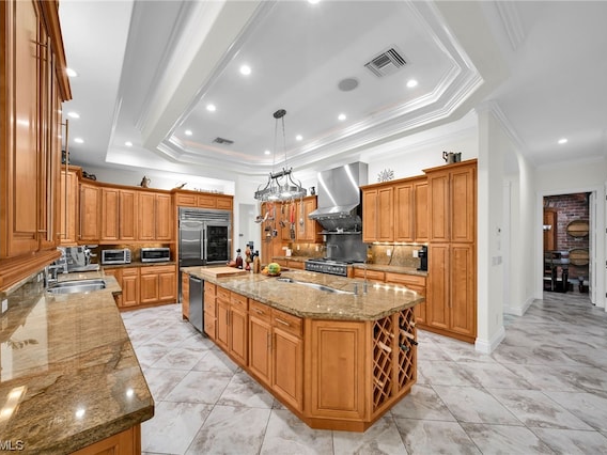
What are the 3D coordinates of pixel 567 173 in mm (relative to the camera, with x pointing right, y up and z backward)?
(5441, 1116, -5517)

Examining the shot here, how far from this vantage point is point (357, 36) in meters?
2.23

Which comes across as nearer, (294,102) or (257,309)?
(257,309)

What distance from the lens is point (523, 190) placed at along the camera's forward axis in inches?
196

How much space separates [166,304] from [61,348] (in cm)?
439

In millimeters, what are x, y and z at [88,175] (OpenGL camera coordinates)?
(-3981, 957, -4605)

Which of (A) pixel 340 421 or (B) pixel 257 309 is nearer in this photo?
(A) pixel 340 421

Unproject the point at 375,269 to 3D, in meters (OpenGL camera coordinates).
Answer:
(1.21, -0.72, -4.43)

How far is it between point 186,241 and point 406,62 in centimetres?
494

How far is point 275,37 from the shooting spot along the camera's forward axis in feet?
7.29

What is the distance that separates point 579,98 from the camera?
3.11 meters

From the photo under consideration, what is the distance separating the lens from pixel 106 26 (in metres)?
1.73

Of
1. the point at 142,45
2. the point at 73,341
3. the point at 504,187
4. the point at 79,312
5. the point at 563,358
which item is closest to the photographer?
the point at 73,341

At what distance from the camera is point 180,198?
5.40 meters

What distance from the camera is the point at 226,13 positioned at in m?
1.71

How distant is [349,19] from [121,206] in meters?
5.01

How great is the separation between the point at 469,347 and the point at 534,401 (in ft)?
3.47

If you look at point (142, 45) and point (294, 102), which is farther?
point (294, 102)

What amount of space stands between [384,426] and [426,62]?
10.7ft

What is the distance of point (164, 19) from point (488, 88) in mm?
3034

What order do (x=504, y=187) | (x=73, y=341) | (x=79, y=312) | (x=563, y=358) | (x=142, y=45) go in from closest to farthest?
(x=73, y=341) < (x=79, y=312) < (x=142, y=45) < (x=563, y=358) < (x=504, y=187)

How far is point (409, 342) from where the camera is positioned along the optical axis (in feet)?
7.41

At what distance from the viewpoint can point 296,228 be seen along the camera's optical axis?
637 cm
